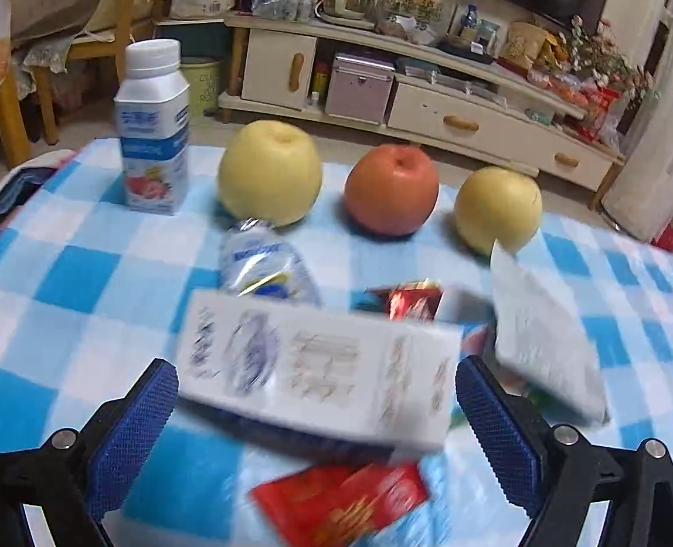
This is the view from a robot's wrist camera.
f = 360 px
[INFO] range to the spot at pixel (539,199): 264 mm
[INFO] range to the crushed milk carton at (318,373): 148 mm
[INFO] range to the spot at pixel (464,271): 286 mm
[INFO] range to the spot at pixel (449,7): 973 mm
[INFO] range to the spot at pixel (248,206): 243 mm
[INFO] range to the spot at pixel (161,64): 191 mm
